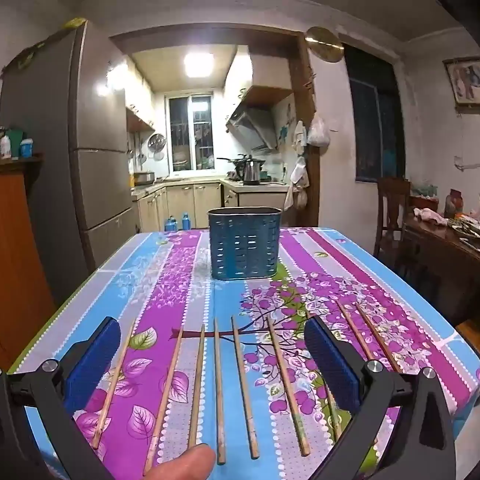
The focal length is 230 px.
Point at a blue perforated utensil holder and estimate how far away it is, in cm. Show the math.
Location: (243, 234)
Edges: (210, 244), (278, 241)
Span in pixels = √((278 − 210)² + (244 − 241)²) = 68 px
Real span ≈ 14.2 cm
Depth = focal length × real span ÷ span in pixels = 230 × 14.2 ÷ 68 = 48.0 cm
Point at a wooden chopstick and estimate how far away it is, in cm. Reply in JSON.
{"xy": [253, 440], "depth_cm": 16.4}
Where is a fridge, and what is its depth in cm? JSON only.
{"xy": [78, 199], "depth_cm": 82.3}
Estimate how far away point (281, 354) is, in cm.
27.4
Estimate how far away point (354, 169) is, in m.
1.46
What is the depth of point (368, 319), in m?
0.31
